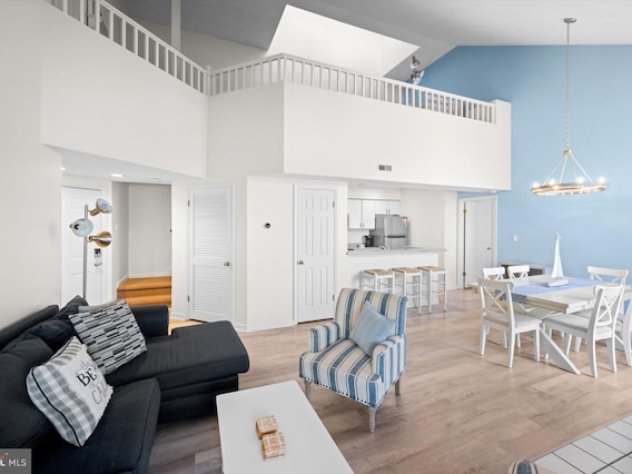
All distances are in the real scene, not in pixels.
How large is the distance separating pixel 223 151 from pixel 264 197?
2.96 ft

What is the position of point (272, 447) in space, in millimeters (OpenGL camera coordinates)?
(-205, -976, -1506)

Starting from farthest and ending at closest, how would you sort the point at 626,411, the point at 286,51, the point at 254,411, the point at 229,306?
the point at 286,51
the point at 229,306
the point at 626,411
the point at 254,411

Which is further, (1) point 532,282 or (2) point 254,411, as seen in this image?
(1) point 532,282

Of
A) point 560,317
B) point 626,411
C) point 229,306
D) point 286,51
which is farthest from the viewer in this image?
point 286,51

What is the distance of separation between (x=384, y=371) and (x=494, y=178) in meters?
5.10

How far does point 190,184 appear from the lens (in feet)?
16.4

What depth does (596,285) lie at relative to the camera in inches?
154

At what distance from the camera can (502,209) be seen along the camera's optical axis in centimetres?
643

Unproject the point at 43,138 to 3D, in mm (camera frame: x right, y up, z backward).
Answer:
(-2189, 791, -2584)

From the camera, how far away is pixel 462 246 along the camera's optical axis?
7518 mm

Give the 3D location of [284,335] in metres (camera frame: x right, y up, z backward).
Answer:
(-0.44, -1.35, -4.47)

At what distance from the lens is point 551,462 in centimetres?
209

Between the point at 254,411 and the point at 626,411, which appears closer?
the point at 254,411

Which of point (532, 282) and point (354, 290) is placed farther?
point (532, 282)

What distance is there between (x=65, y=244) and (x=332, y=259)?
3960mm

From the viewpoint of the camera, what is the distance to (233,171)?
15.4 feet

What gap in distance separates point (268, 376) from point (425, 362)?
172 cm

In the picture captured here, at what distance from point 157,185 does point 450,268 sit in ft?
21.9

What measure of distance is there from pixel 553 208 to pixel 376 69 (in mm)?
4941

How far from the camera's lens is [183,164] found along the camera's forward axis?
435 cm

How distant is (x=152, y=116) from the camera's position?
3800 millimetres

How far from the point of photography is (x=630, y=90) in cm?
468
